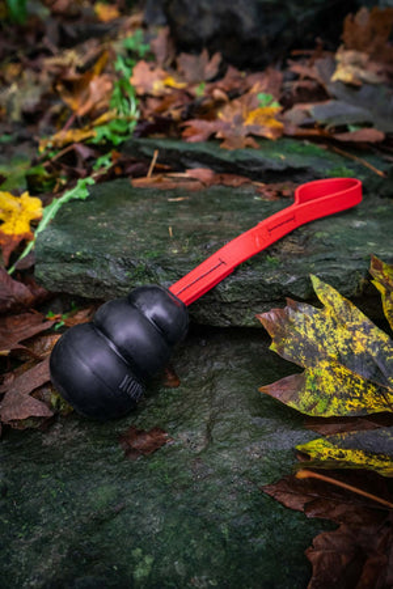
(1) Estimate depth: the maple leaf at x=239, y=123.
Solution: 72.6 cm.
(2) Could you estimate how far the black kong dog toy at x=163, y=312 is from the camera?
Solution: 43.7 cm.
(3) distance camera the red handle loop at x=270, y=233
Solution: 50.6 cm.
